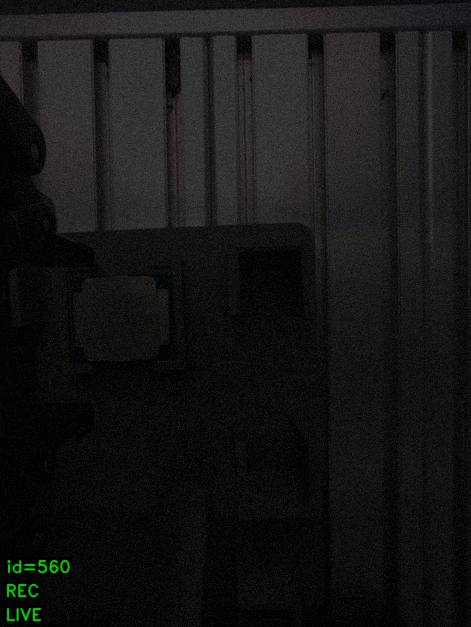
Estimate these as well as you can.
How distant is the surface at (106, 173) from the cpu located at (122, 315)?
I get 0.083 metres.
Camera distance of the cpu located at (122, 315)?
Depth: 0.196 metres.
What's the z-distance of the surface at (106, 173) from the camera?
That's 0.216 metres.
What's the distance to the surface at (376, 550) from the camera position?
0.220 metres, roughly.
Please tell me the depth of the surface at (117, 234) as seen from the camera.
Estimated at 0.210 metres.
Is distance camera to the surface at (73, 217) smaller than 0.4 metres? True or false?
True
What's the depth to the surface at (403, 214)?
Estimated at 0.216 metres.
